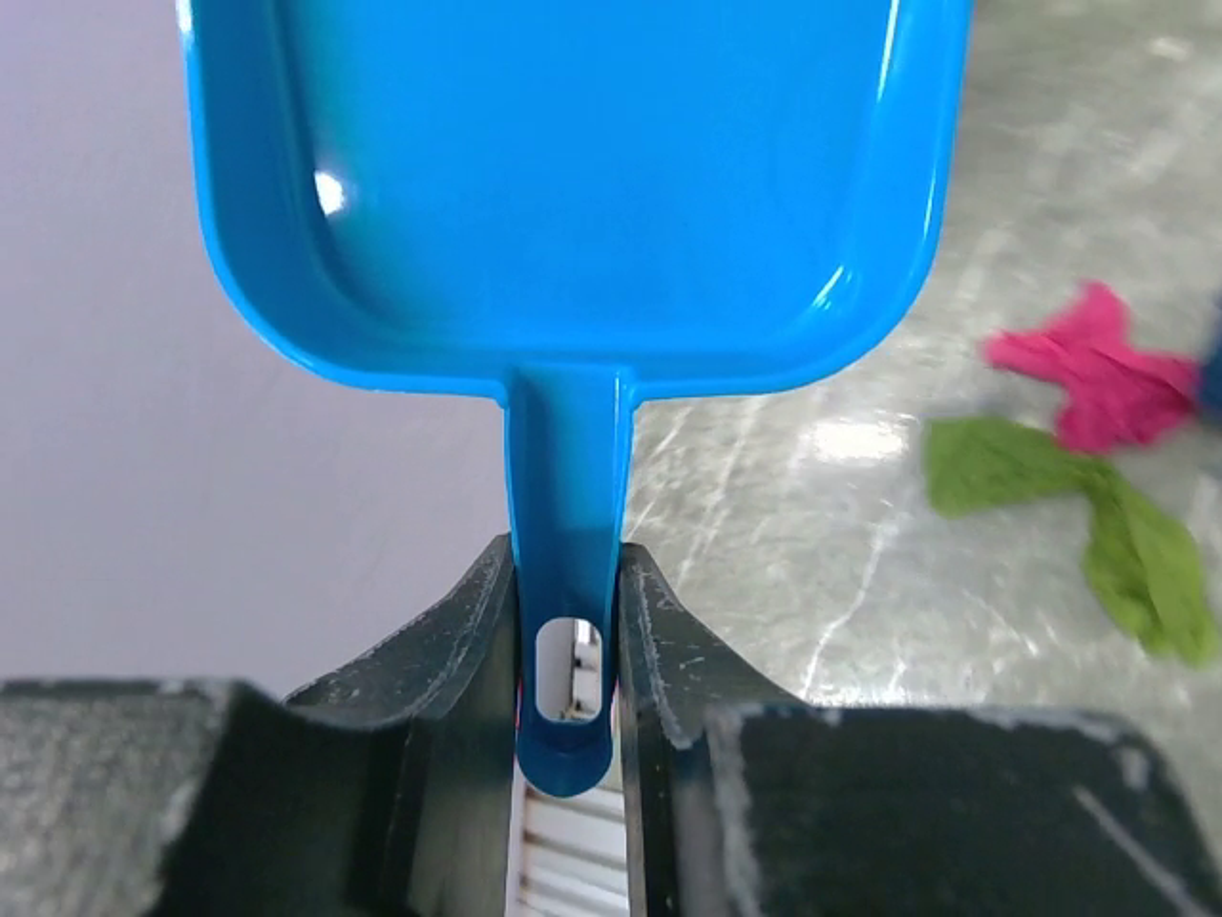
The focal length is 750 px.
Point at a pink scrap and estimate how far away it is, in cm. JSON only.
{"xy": [1131, 396], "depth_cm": 37.1}
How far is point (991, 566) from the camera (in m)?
0.401
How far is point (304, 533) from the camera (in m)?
0.361
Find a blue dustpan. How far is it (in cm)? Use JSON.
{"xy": [569, 211], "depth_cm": 13.1}
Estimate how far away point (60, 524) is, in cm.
26.8
